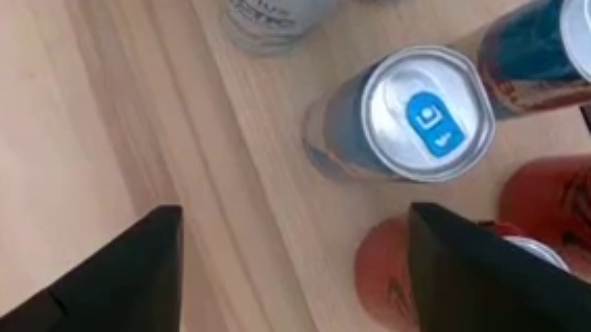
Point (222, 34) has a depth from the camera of 15.2in.
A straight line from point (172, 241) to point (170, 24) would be 13.9in long.
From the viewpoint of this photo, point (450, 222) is 3.9in away.
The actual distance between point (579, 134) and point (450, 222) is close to 14.1in.
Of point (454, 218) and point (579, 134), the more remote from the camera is point (579, 134).
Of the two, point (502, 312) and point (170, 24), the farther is point (170, 24).
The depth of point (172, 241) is 3.6in.
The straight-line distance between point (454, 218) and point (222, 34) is 11.9in.
